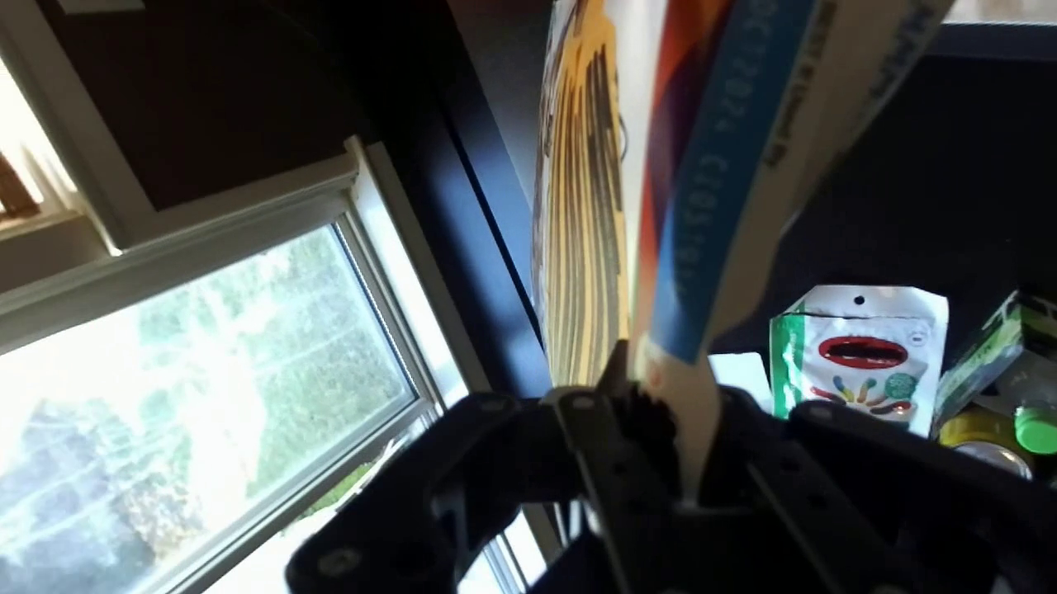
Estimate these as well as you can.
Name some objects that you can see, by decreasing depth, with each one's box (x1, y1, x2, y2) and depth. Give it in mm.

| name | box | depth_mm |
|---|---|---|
| window | [0, 143, 538, 594] | 1113 |
| window | [0, 59, 78, 226] | 844 |
| yellow can | [939, 407, 1032, 480] | 498 |
| green box | [931, 290, 1057, 436] | 446 |

